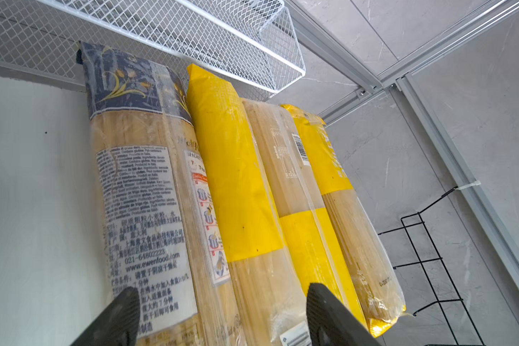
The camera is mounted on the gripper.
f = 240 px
> The white label at [145, 249]: left or right of the hand?
Left
> How far from the camera would you say the white label at [145, 249] is in centimetres? A rough figure will do.
12cm
